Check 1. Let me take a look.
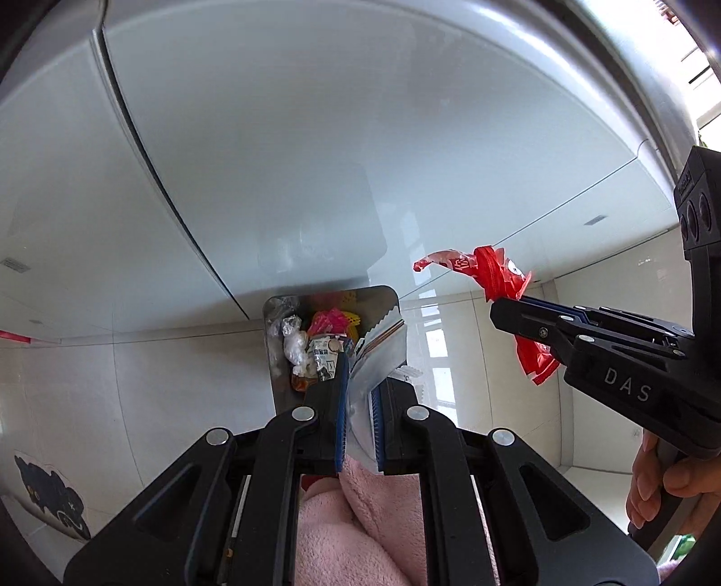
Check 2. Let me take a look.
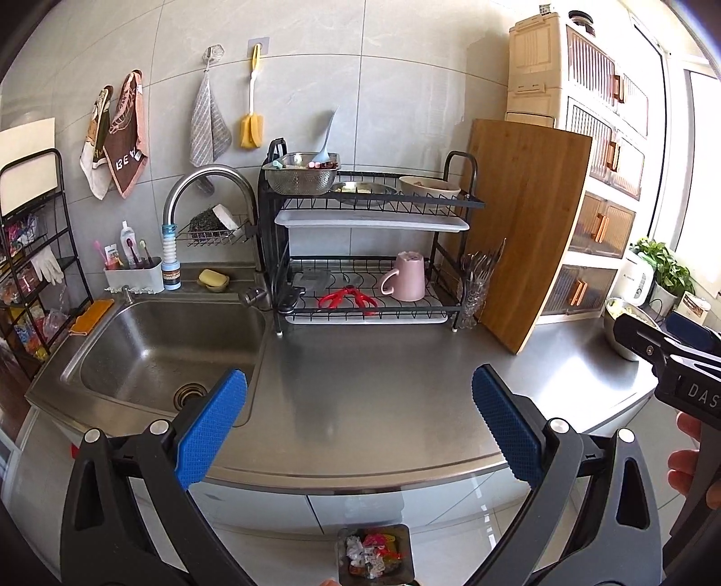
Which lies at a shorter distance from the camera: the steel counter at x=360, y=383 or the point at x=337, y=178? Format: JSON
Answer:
{"result": "steel counter at x=360, y=383"}
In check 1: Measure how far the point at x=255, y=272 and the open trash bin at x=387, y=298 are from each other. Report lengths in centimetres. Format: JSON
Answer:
{"result_cm": 20.2}
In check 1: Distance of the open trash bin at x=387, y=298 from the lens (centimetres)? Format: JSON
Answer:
{"result_cm": 42.3}
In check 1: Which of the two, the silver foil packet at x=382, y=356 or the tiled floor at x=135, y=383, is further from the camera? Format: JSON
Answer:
{"result": "tiled floor"}
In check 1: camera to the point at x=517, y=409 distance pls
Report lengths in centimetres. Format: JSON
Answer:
{"result_cm": 88.1}
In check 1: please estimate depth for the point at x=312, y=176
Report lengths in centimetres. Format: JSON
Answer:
{"result_cm": 15.6}
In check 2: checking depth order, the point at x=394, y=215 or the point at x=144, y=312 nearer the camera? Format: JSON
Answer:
{"result": "point at x=394, y=215"}
